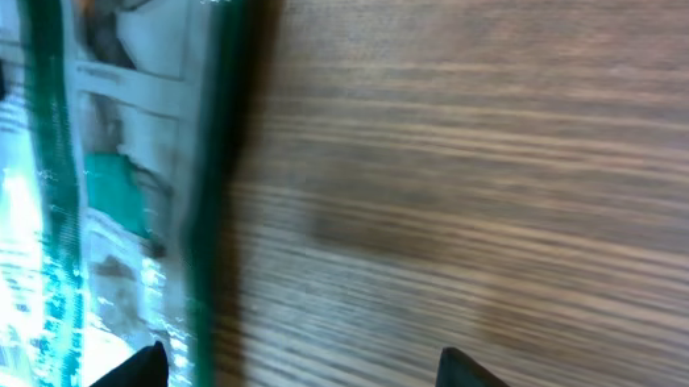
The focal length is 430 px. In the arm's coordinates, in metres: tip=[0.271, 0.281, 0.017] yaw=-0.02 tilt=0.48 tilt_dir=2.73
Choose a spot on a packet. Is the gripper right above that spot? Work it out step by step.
Packet: pixel (90, 153)
Where the gripper would land: (345, 312)
Offset right in the picture ≈ -0.083 m
Offset up in the picture ≈ 0.040 m
Picture right, in the arm's axes = (cos(yaw), sin(yaw)) = (cos(-0.02), sin(-0.02)) = (1.000, -0.020)
Picture up, in the arm's axes = (-sin(yaw), cos(yaw)) = (0.020, 1.000)
Move = offset right * picture right + offset up * picture up = -0.083 * (1.000, -0.020) + 0.040 * (0.020, 1.000) = (-0.082, 0.042) m
Goal = tip + move = (0.271, 0.281) + (-0.082, 0.042) = (0.189, 0.323) m
Length of the move = sqrt((-0.082)^2 + 0.042^2) = 0.092 m
Lined up (within 0.02 m)? 0.092 >= 0.02, so no
